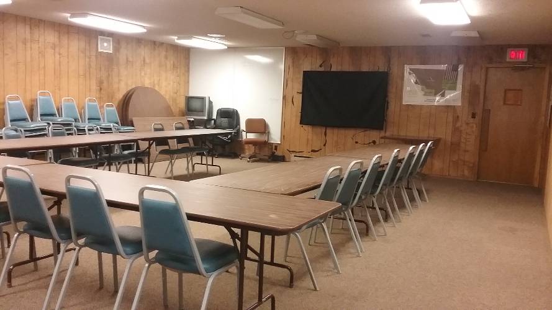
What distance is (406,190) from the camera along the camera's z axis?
7152 mm

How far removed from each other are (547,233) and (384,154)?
78.6 inches

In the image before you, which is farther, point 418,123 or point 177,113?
point 177,113

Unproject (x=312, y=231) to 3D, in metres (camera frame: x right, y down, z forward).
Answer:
(0.33, 0.71, 4.46)

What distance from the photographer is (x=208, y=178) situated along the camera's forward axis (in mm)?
3562

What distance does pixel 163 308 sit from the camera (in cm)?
295

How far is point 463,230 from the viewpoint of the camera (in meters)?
5.11

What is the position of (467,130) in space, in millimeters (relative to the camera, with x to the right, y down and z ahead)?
(3343, -429, 8438)

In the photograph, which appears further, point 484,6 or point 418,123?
point 418,123

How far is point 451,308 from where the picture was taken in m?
3.14

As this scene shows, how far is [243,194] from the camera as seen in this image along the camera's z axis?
299cm

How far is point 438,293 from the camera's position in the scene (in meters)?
3.38

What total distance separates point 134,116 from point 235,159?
2.23m

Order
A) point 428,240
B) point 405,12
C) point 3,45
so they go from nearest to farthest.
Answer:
1. point 428,240
2. point 405,12
3. point 3,45

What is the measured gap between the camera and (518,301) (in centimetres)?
330

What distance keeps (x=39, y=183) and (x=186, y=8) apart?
3669 mm

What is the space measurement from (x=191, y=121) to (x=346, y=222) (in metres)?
6.15

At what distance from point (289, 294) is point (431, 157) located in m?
6.16

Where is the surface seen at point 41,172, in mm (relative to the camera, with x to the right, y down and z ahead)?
(-1709, 125, 3523)

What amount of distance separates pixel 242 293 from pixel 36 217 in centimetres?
131

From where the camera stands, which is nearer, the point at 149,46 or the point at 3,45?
the point at 3,45

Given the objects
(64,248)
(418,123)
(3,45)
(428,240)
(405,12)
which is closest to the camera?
(64,248)

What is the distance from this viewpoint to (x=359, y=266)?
12.7 feet
